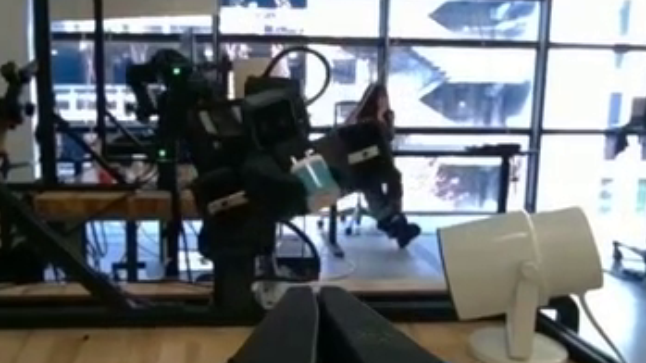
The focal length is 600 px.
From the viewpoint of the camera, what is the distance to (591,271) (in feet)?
2.07

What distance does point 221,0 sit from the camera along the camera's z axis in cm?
424.5

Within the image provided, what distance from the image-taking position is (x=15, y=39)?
10.243ft

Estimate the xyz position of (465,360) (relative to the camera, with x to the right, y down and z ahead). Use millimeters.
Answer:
(153, 195, 661)

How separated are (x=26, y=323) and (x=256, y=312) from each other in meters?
0.28

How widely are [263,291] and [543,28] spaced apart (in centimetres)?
418.0

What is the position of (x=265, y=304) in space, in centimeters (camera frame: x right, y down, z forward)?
(-7.3, 15.4, 74.7)

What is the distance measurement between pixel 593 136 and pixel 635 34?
761 millimetres

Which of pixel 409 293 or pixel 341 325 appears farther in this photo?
pixel 409 293

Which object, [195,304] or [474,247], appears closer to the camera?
[474,247]

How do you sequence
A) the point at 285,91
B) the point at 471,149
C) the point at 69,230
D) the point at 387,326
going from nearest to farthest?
the point at 387,326 → the point at 285,91 → the point at 69,230 → the point at 471,149

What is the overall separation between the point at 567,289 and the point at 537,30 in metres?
4.16

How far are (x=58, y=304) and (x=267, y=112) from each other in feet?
1.27

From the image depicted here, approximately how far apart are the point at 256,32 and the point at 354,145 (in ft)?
12.79

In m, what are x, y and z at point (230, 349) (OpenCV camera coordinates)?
(-0.105, 0.188, 0.662)

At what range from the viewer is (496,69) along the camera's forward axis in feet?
14.61

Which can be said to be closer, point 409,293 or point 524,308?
point 524,308

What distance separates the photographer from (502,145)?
4407 millimetres

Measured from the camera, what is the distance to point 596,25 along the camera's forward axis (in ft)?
14.67

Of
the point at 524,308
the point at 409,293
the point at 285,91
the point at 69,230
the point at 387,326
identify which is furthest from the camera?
the point at 69,230

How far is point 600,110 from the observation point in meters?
4.52

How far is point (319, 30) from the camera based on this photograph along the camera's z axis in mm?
4339

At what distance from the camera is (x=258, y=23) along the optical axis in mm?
4306
